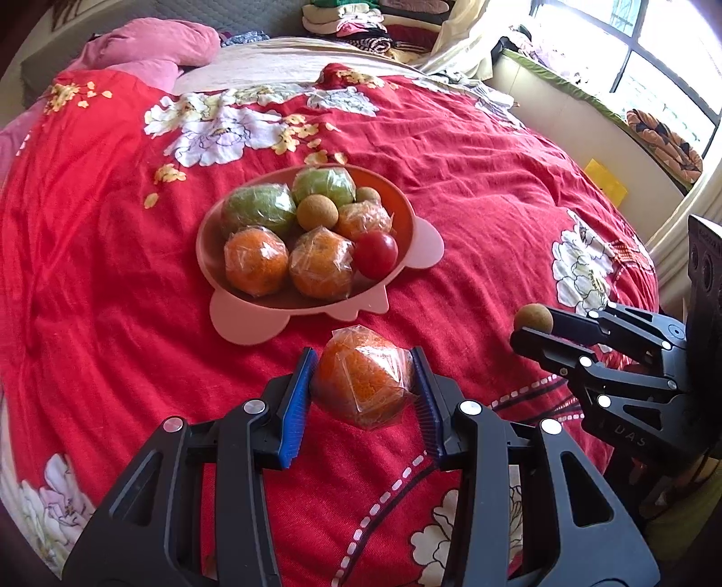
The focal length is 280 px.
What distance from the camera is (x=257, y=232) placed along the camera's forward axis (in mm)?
153

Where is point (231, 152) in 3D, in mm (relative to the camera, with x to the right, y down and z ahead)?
(-129, -137, 233)

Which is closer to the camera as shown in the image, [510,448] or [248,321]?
[510,448]

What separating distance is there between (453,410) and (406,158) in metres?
0.25

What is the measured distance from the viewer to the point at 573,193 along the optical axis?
0.33 m

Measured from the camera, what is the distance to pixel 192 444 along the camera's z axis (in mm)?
60

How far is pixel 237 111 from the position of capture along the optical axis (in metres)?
0.30

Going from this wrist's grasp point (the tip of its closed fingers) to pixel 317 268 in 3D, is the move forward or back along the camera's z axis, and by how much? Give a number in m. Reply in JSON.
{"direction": "forward", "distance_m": 0.024}

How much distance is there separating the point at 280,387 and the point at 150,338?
0.350 feet

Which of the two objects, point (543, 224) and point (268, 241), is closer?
point (268, 241)

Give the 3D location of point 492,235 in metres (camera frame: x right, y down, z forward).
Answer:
(0.108, -0.044, 0.208)

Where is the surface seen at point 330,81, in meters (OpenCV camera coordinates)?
(-0.055, -0.373, 0.398)

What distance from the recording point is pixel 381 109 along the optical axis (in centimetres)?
34.9

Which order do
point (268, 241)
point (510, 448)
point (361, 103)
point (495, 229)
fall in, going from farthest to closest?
point (361, 103)
point (495, 229)
point (268, 241)
point (510, 448)

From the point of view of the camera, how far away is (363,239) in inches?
6.57

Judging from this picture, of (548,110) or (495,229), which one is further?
(548,110)

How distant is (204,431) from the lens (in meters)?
0.07

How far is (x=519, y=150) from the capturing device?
31.6 centimetres

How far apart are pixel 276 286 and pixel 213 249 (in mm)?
54

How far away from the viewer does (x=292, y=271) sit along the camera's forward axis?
0.16 meters

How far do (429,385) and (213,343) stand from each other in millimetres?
117

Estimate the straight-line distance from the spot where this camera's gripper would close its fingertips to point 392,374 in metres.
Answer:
0.04

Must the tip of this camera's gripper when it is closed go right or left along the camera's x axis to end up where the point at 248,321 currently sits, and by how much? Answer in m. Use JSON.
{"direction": "left", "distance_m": 0.060}

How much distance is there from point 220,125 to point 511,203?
0.34m

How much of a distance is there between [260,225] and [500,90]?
199.4cm

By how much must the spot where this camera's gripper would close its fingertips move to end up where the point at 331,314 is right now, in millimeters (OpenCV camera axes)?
(-15, -21, 18)

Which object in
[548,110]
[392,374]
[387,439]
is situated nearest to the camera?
[392,374]
